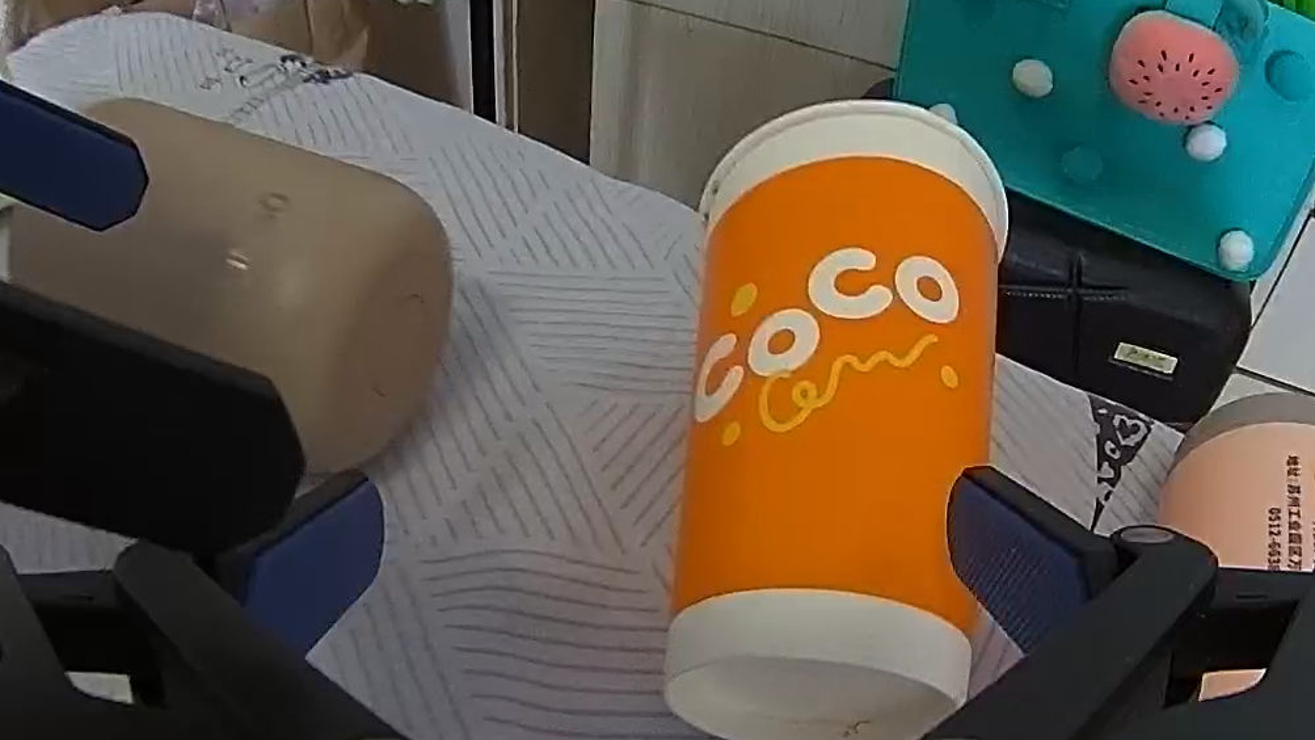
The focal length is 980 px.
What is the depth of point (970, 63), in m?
0.596
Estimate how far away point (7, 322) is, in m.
0.065
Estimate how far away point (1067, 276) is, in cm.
61.1
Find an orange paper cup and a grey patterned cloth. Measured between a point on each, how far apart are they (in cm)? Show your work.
Orange paper cup: pixel (859, 221), depth ≈ 20.8 cm
Grey patterned cloth: pixel (509, 623), depth ≈ 20.3 cm
Gap in the image plane ≈ 11.6 cm
Depth gap = 20.8 - 20.3 = 0.5 cm
Straight-line distance = √(gap in the image plane² + depth gap²) = √(11.6² + 0.5²) = 11.6 cm
